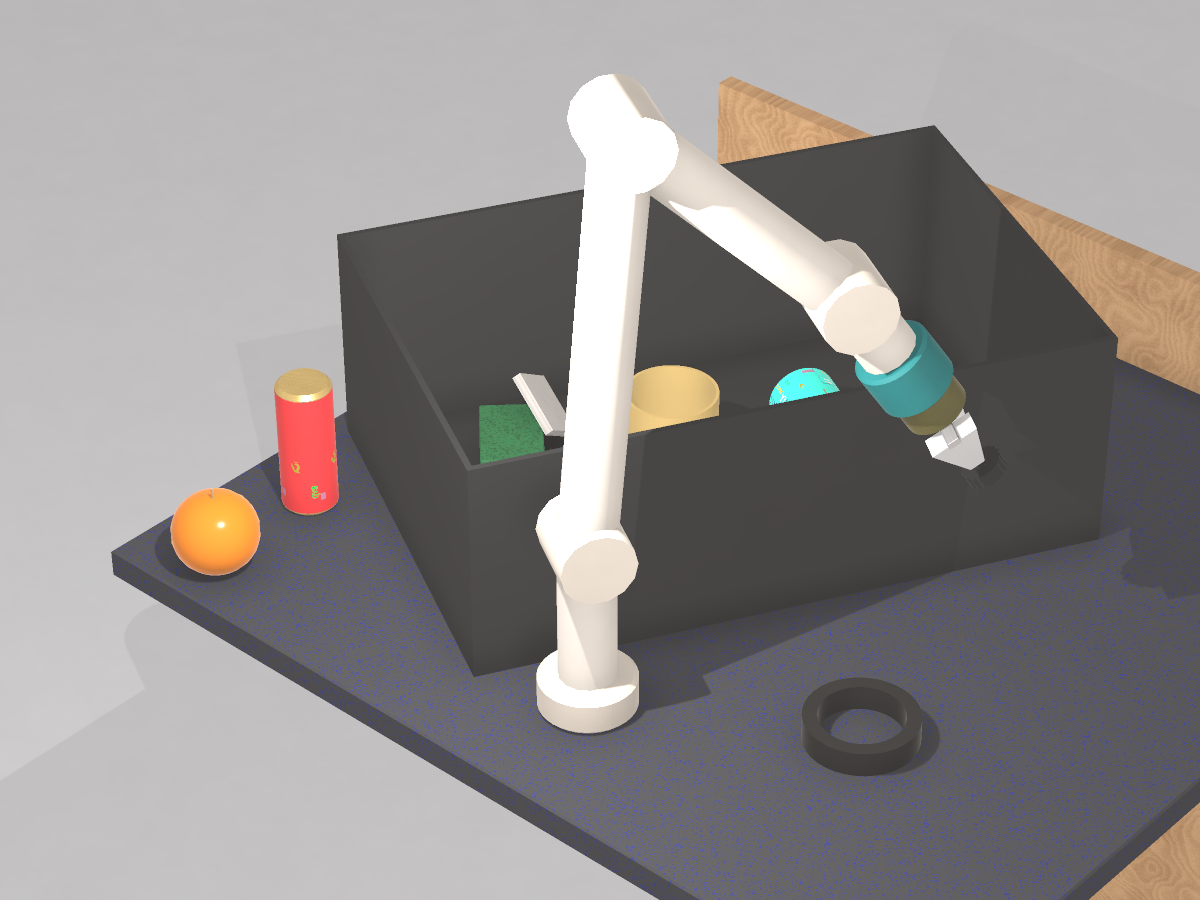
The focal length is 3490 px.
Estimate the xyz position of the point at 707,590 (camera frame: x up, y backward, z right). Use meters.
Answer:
(-0.124, -3.073, 0.095)

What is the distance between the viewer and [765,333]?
3.445m

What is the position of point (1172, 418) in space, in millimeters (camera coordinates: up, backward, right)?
(30, -3357, 550)

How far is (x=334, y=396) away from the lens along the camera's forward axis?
469.0cm

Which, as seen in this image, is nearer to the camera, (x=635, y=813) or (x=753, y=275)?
(x=635, y=813)

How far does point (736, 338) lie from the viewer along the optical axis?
3436 mm

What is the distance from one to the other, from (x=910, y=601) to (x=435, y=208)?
2.090m

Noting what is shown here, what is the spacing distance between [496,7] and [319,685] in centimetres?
270.7

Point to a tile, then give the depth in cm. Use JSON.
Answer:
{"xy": [542, 403], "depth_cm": 328.2}

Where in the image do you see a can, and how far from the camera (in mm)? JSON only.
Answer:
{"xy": [306, 441], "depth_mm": 3182}

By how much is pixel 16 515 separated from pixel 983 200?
1653 millimetres

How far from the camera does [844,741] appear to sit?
292.7 centimetres

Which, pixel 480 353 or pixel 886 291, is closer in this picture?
pixel 886 291

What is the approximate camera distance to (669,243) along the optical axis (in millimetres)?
3346

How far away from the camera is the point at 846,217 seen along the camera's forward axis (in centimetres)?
340.0

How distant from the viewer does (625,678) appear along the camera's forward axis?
2979 millimetres

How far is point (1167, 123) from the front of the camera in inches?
207.96

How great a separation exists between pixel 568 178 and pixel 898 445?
216.1 cm

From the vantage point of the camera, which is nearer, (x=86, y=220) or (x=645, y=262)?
(x=645, y=262)
